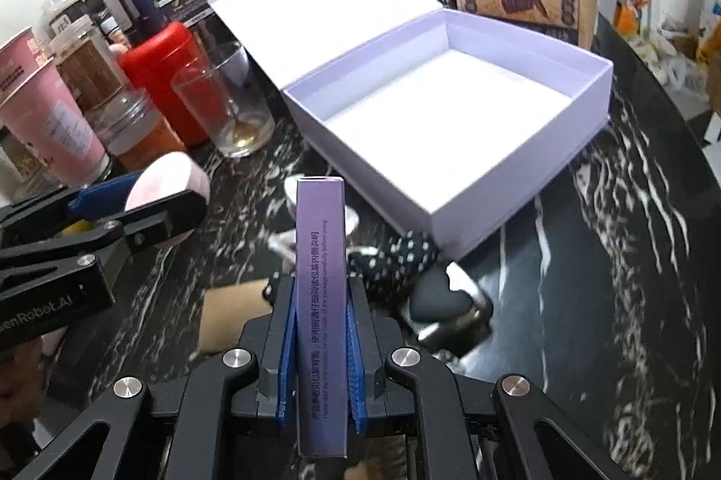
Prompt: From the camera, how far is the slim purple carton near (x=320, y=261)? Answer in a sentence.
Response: The distance between the lens and the slim purple carton near (x=320, y=261) is 0.102 meters.

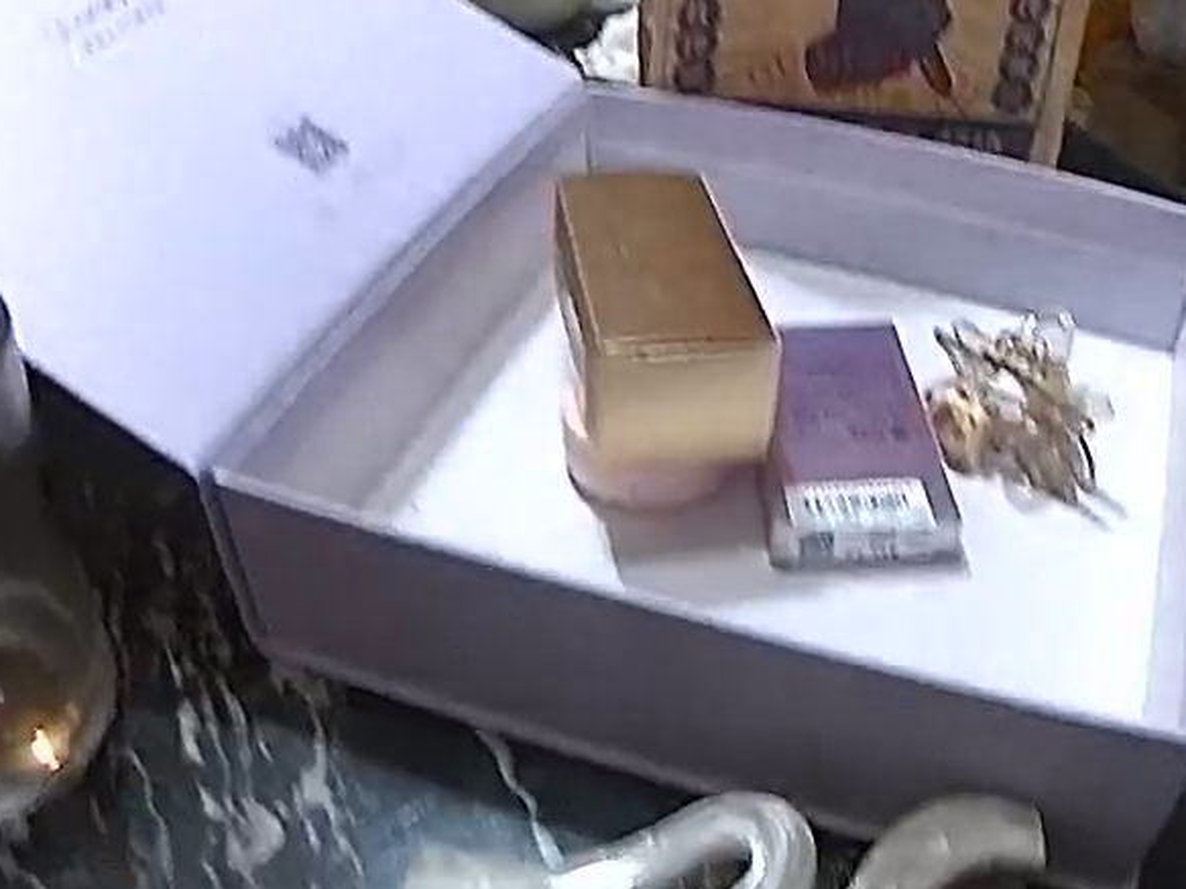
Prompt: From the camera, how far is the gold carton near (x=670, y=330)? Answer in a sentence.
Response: The distance between the lens and the gold carton near (x=670, y=330) is 0.293 meters.

